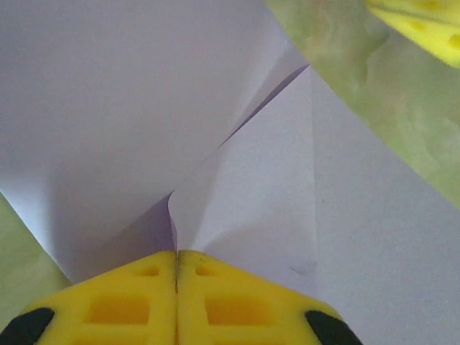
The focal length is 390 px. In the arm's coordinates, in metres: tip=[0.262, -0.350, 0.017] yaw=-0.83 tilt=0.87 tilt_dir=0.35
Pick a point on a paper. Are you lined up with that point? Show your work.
Paper: at (86, 32)
Going straight down, the gripper lands at: (172, 245)
Offset right in the image ≈ -0.026 m
Offset up in the image ≈ 0.053 m
Image right, in the arm's axes = (cos(yaw), sin(yaw)) = (cos(-0.83), sin(-0.83)) = (0.675, -0.738)
Image up, in the arm's axes = (-sin(yaw), cos(yaw)) = (0.738, 0.675)
Move = offset right × image right + offset up × image up = -0.026 × (0.675, -0.738) + 0.053 × (0.738, 0.675) = (0.022, 0.055) m
New position = tip + move = (0.262, -0.350) + (0.022, 0.055) = (0.284, -0.295) m
Length of the move = √(0.022² + 0.055²) = 0.059 m
Lined up (within 0.02 m)? 0.059 ≥ 0.02, so no
